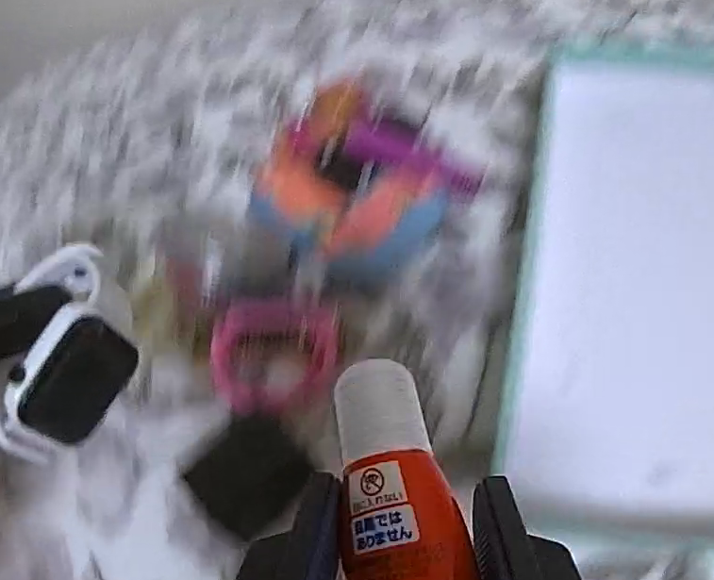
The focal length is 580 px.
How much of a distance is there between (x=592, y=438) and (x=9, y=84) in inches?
45.89

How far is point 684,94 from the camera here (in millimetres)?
311

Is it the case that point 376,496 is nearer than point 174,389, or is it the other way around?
point 376,496

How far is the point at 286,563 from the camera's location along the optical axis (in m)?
0.087

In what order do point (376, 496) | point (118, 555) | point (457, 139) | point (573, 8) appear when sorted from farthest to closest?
point (573, 8)
point (457, 139)
point (118, 555)
point (376, 496)

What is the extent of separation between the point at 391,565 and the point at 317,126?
31.1 centimetres

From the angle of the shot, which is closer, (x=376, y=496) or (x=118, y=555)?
(x=376, y=496)

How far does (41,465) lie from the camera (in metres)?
0.300

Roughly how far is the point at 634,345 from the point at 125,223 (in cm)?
35.6

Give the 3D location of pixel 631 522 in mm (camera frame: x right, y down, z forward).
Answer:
(102, 85, 186)

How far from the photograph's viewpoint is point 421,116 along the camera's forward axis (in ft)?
1.231

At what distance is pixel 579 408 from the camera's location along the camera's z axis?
221 millimetres

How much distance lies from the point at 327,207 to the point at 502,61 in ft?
0.602

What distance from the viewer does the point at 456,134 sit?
35.3cm

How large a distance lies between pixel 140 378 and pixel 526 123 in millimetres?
277

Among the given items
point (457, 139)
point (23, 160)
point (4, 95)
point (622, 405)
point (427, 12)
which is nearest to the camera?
point (622, 405)

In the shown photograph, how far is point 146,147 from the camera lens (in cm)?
48.0

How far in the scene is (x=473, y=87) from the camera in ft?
1.243

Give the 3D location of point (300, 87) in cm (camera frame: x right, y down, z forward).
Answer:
(-4.7, -16.5, 45.2)

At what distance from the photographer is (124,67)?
25.16 inches

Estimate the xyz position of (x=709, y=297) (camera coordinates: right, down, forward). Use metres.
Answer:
(0.159, 0.001, 0.229)

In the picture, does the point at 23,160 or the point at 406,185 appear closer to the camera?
the point at 406,185

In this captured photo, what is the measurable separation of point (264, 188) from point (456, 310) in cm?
14.6
